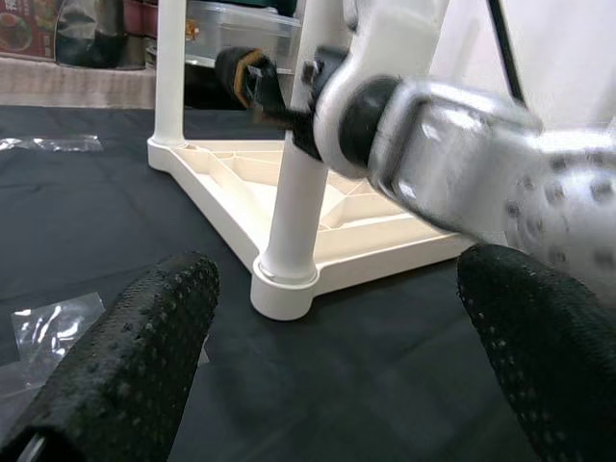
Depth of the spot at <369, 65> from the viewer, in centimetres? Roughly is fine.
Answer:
18 cm.
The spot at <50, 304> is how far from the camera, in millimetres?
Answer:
256 mm.
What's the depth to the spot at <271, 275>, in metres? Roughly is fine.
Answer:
0.28 m.
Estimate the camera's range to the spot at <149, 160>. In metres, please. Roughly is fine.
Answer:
0.49 m.
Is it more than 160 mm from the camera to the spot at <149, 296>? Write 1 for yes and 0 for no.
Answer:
0
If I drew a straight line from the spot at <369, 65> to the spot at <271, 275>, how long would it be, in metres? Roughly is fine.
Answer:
0.16 m.
